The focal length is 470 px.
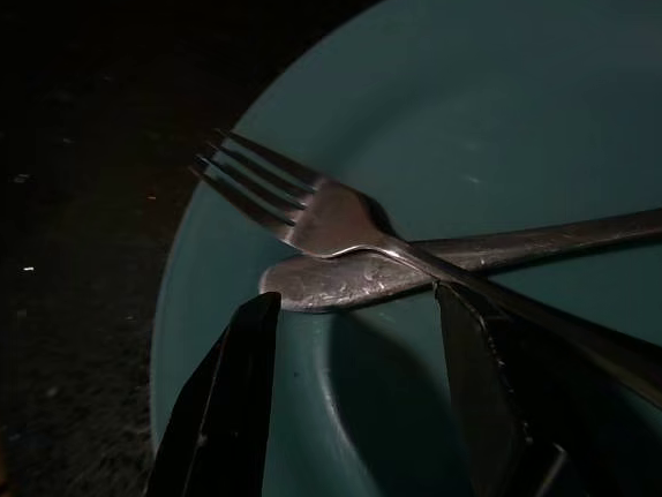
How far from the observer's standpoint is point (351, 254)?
122mm

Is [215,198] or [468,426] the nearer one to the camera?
[468,426]

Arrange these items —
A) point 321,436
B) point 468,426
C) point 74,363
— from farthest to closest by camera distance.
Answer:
point 74,363
point 321,436
point 468,426

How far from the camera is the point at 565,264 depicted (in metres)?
0.102

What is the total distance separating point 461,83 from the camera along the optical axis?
0.452ft

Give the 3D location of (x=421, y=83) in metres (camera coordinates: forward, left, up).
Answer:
(0.141, -0.028, 0.050)

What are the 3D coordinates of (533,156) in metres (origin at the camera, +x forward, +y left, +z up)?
(0.126, -0.055, 0.025)

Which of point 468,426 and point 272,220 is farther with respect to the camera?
point 272,220

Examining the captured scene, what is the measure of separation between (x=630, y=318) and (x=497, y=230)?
0.120 ft

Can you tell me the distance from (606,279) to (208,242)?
10.2 cm

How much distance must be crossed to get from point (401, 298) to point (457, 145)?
0.170 ft

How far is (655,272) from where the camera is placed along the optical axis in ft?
0.345

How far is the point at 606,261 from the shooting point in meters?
0.106

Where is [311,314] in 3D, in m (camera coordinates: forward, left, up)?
(0.115, 0.005, -0.016)

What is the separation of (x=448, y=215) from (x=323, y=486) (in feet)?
0.247

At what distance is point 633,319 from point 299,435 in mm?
76

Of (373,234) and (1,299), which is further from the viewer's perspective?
(1,299)

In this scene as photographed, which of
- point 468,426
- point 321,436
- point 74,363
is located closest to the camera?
point 468,426

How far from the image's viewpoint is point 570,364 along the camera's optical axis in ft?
0.314

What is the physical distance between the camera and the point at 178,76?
225 mm

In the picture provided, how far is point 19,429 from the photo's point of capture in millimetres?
164

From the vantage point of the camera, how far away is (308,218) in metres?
0.134

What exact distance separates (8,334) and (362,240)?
0.525 ft
